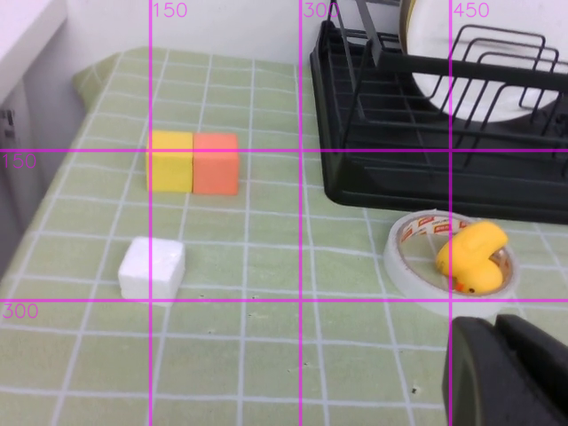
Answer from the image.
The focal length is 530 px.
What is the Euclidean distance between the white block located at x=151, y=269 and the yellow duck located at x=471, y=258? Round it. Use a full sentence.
Between the white block located at x=151, y=269 and the yellow duck located at x=471, y=258, the distance is 9 inches.
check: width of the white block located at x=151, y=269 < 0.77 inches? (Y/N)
N
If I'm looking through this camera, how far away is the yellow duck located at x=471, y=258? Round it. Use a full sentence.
In this image, the depth of the yellow duck located at x=471, y=258 is roughly 15 inches.
